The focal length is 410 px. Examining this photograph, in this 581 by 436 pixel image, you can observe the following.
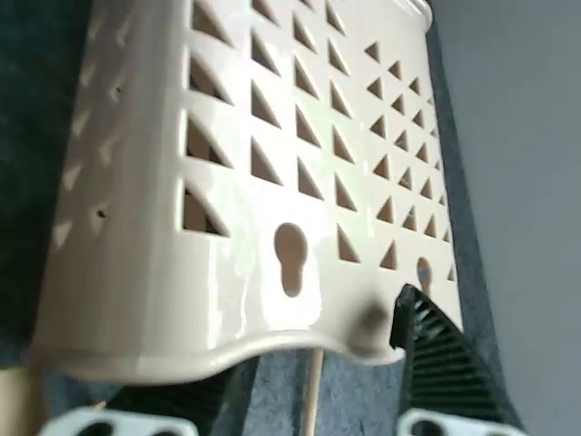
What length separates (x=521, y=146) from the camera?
14.14 inches

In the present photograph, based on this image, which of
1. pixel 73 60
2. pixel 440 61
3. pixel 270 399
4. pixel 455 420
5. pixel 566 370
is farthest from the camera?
pixel 440 61

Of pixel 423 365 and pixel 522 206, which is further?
pixel 522 206

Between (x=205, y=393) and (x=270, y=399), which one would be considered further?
(x=270, y=399)

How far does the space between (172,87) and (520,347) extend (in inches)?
14.99

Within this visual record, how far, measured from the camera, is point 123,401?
78mm

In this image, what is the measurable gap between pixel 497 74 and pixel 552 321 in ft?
0.72

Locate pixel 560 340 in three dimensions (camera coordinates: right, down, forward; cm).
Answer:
(21.9, 10.3, 34.7)

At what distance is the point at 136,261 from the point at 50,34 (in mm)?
107

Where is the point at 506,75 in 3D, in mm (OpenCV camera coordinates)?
(181, -126, 364)

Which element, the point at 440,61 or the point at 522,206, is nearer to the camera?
the point at 522,206

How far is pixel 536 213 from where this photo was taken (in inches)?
13.94

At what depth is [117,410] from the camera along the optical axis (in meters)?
0.08

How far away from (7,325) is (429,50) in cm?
38.8

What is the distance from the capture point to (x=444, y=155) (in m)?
0.38

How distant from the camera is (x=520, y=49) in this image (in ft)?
1.17

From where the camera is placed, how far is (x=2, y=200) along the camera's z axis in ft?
0.41

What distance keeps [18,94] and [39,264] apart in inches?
2.17

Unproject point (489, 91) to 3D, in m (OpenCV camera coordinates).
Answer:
(0.171, -0.116, 0.374)

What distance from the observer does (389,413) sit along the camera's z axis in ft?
0.84

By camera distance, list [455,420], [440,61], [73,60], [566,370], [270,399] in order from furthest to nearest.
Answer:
[440,61] > [566,370] > [270,399] > [73,60] > [455,420]

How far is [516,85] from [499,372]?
25.9cm

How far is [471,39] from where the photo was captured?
1.251ft
